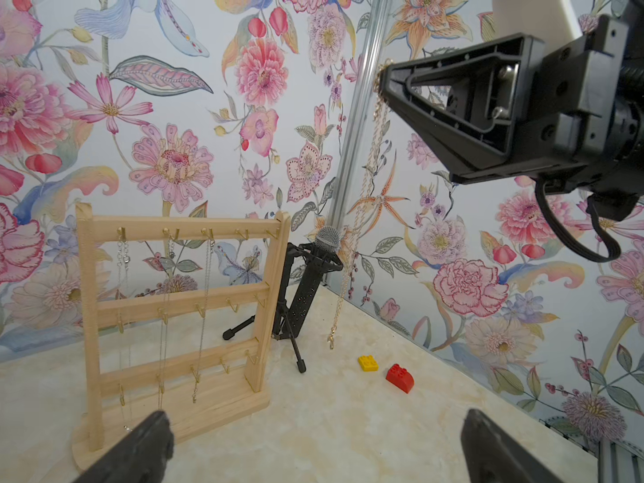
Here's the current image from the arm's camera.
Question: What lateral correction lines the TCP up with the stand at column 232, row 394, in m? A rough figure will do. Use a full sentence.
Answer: In the left-right direction, the stand at column 232, row 394 is displaced from the claw by 0.13 metres left.

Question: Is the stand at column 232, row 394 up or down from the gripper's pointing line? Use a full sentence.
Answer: In the end effector's frame, the vertical direction toward the stand at column 232, row 394 is down.

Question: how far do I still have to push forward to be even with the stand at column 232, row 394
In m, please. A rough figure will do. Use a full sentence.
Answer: The forward offset of the stand at column 232, row 394 from the gripper's fingertips along the approach axis is 0.26 metres.

